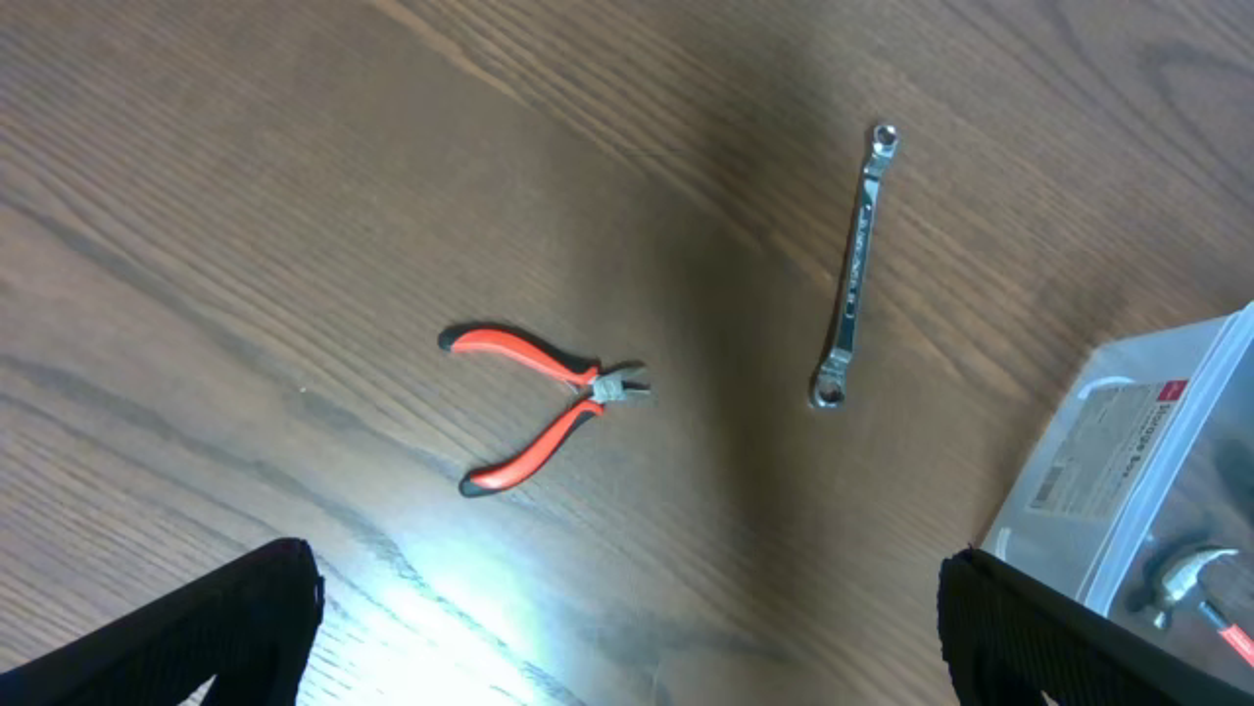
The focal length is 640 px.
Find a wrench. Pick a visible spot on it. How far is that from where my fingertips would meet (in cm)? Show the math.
Where the fingertips would meet: at (624, 579), depth ≈ 9.5 cm
Wrench: at (837, 355), depth ≈ 34.6 cm
Forward = object depth − fingertip depth = 34.6 − 9.5 = 25.1 cm
Right of the fingertips ≈ 11.3 cm
Down from the fingertips ≈ -3.3 cm
Straight-line distance = √(forward² + right² + down²) = √(25.1² + 11.3² + (-3.3)²) = 27.7 cm
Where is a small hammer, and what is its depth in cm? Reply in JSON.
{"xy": [1178, 579], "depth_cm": 35.0}
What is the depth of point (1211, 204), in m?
0.394
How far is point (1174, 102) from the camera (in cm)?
39.9
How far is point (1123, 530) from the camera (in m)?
0.260
